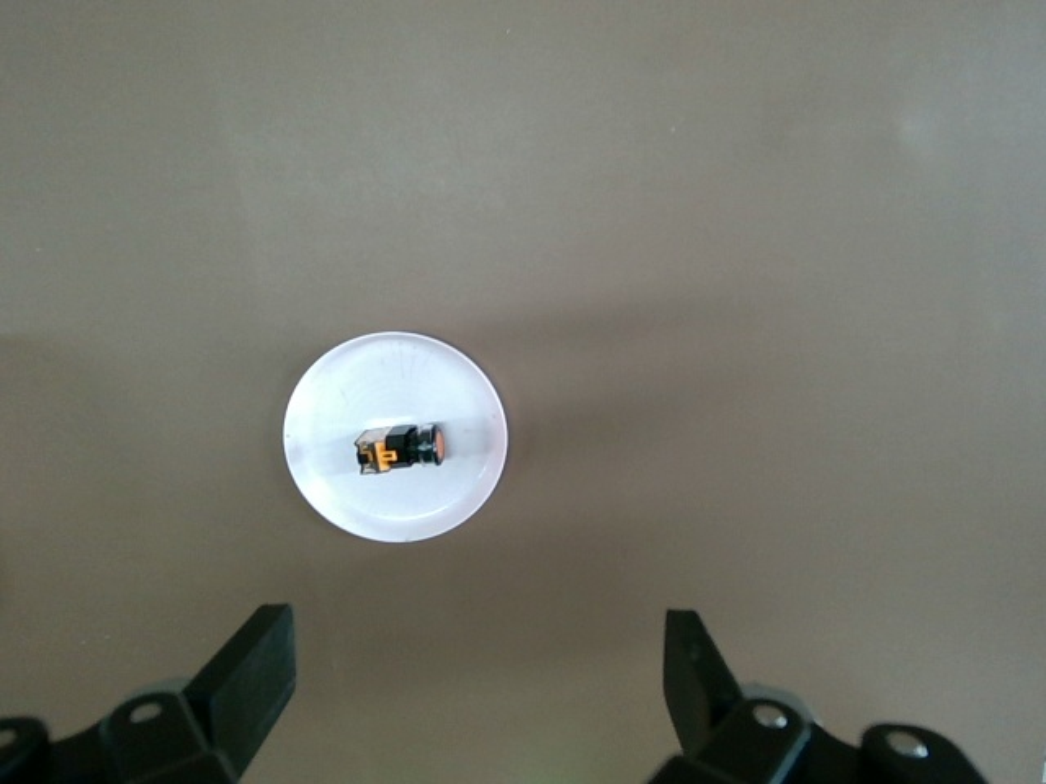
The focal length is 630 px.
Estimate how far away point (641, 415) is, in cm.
56.4
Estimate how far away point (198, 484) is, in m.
0.540
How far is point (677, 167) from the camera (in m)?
0.515
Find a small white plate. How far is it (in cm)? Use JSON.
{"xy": [383, 379], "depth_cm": 53.2}
